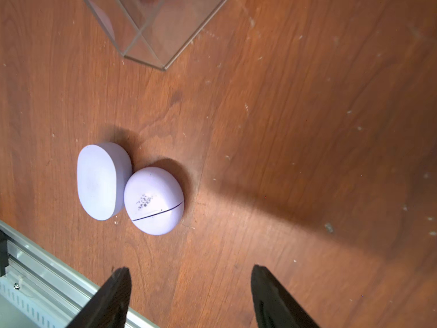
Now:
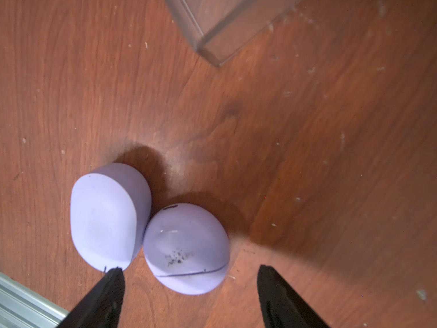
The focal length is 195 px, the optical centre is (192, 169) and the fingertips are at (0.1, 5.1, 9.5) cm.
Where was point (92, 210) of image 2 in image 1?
[88, 170]
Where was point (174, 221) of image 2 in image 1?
[143, 178]
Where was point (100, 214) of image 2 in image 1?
[92, 173]
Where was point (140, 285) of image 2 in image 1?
[130, 243]
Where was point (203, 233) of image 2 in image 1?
[161, 184]
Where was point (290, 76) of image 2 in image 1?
[207, 70]
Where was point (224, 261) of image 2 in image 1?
[175, 204]
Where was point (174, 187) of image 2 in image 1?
[146, 157]
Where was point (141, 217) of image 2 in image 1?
[120, 175]
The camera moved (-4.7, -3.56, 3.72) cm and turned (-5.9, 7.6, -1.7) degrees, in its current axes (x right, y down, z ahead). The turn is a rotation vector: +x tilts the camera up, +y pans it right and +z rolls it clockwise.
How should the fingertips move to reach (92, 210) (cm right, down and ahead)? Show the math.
In image 1: (88, 170)
Lens distortion: small
Without the rotation = (88, 170) rotated by (5.9, -7.6, 1.7) degrees = (52, 145)
Parallax in y = 145 − 210 = -65 px
Pixels from centre = 145 − 169 = -24 px
Depth = (focal length × move down − pixels from centre × move ahead) / parallax = (195 × (-3.56) − (-24) × 3.72) / (-65) = (-694.2 − (-89.28)) / (-65) = -604.92 / (-65) = 9.3 cm
Right of the camera ≈ -4.8 cm
Down from the camera ≈ 1.8 cm
Offset = (right, down, depth) − fingertips = (-4.8, 1.8, 9.3) − (0.1, 5.1, 9.5) = (-4.9, -3.3, -0.2) cm
Between the fingers? no
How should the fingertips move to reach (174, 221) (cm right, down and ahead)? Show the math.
In image 1: (143, 178)
Lens distortion: small
Without the rotation = (143, 178) rotated by (5.9, -7.6, 1.7) degrees = (114, 156)
Parallax in y = 156 − 221 = -65 px
Pixels from centre = 156 − 169 = -13 px
Depth = (focal length × move down − pixels from centre × move ahead) / parallax = (195 × (-3.56) − (-13) × 3.72) / (-65) = (-694.2 − (-48.36)) / (-65) = -645.84 / (-65) = 9.9 cm
Right of the camera ≈ -0.9 cm
Down from the camera ≈ 2.5 cm
Offset = (right, down, depth) − fingertips = (-0.9, 2.5, 9.9) − (0.1, 5.1, 9.5) = (-1.0, -2.6, 0.4) cm
Between the fingers? no
